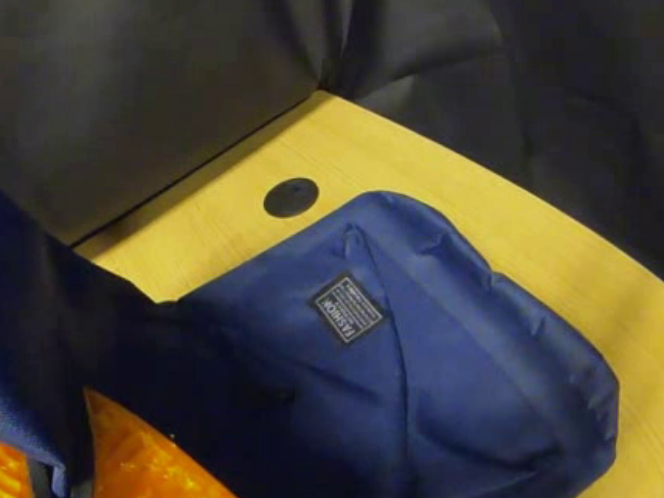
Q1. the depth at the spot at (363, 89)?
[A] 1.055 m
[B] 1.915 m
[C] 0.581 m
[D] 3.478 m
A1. [C]

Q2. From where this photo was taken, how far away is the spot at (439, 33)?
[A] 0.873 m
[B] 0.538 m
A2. [B]

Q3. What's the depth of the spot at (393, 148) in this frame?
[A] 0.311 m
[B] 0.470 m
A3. [B]

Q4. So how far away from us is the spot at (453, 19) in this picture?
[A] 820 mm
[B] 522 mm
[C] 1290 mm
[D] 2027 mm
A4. [B]

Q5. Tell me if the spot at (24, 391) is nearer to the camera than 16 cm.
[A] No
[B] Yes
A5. [B]

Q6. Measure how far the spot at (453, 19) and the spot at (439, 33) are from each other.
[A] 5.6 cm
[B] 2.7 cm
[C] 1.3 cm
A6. [B]

